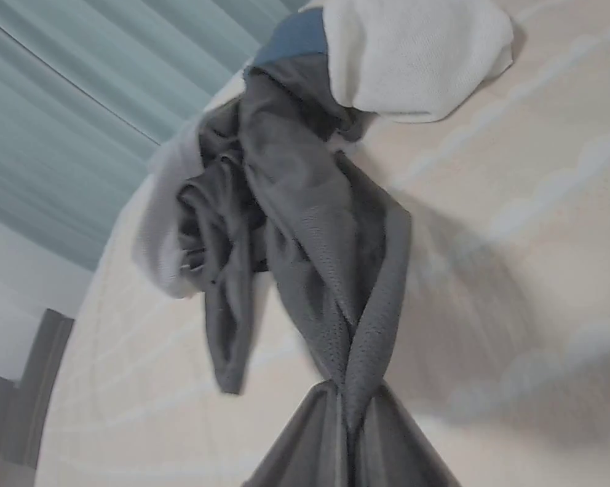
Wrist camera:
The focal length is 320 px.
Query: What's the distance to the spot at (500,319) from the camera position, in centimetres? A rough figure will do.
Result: Roughly 13 centimetres from the viewpoint.
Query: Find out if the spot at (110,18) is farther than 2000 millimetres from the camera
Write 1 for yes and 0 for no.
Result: 0
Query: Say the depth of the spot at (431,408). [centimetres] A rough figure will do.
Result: Roughly 13 centimetres.
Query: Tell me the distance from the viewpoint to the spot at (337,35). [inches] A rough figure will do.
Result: Maybe 8 inches.
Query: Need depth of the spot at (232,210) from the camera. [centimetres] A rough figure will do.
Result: The camera is 29 centimetres from the spot at (232,210).
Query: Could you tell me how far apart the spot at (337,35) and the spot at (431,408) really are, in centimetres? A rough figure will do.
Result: Straight line: 23 centimetres.
